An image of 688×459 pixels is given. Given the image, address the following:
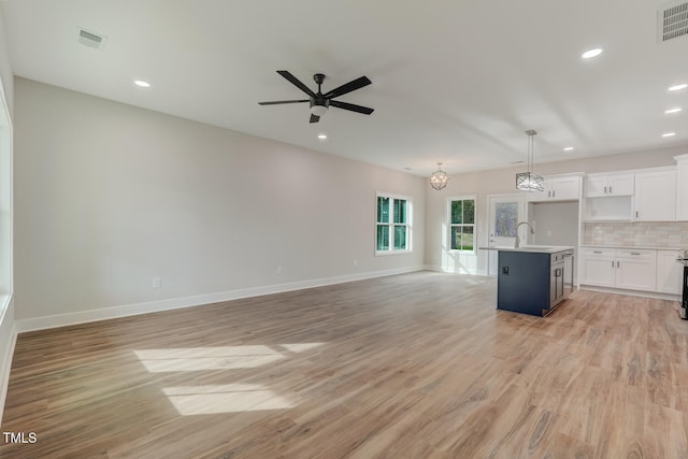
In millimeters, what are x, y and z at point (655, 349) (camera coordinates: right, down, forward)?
(3287, 1272, 3223)

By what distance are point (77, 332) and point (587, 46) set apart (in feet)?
19.8

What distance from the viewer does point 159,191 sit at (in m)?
4.47

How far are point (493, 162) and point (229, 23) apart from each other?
6.72 m

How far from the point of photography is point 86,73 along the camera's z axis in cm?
339

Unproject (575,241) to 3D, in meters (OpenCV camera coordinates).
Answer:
(5.37, 0.27, 7.08)

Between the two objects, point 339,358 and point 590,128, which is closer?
point 339,358

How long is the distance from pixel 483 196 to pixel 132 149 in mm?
7931

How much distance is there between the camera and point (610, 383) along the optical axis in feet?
8.24

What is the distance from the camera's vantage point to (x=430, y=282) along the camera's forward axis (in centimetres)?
723

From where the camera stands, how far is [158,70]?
10.9 feet

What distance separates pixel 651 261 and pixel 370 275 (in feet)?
18.1

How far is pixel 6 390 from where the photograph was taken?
2.26 meters

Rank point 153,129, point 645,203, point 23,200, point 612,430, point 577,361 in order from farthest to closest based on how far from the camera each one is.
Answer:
point 645,203 → point 153,129 → point 23,200 → point 577,361 → point 612,430

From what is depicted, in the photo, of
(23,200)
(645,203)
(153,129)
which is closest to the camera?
(23,200)

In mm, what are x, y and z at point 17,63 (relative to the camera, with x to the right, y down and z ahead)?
(-3391, -1721, 3172)

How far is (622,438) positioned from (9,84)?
5.76 m

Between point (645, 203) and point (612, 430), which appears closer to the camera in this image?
point (612, 430)

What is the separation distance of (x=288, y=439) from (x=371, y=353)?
1.39 meters

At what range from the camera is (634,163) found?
6.25m

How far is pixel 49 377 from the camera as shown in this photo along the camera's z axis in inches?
97.7

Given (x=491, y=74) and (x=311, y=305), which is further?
(x=311, y=305)

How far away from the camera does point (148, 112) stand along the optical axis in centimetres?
439
